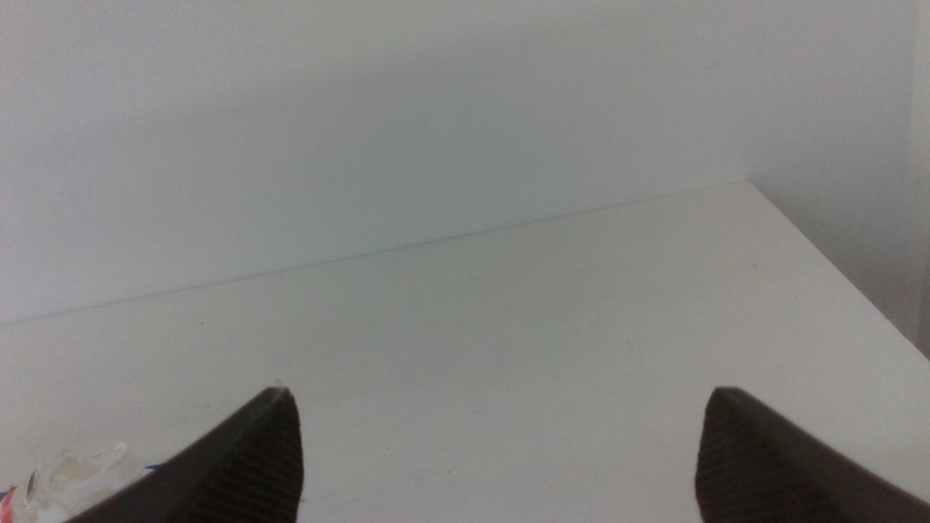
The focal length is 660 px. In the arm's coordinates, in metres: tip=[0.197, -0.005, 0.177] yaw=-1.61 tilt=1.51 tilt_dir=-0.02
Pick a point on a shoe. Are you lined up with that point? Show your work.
Shoe: pixel (66, 472)
Going straight down, the gripper lands: below the picture
Gap right in the picture ≈ -0.281 m
Gap up in the picture ≈ 0.209 m
Picture right, in the arm's axes = (cos(yaw), sin(yaw)) = (cos(-1.61), sin(-1.61)) = (-0.039, -0.999)
Picture up, in the arm's axes = (-sin(yaw), cos(yaw)) = (0.999, -0.039)
Move = gap right × picture right + gap up × picture up = -0.281 × (-0.039, -0.999) + 0.209 × (0.999, -0.039) = (0.220, 0.273) m
Target = tip + move = (0.197, -0.005) + (0.220, 0.273) = (0.417, 0.268) m
Distance to move = √(0.220² + 0.273²) = 0.351 m
Lined up (within 0.02 m)? 0.351 ≥ 0.02, so no
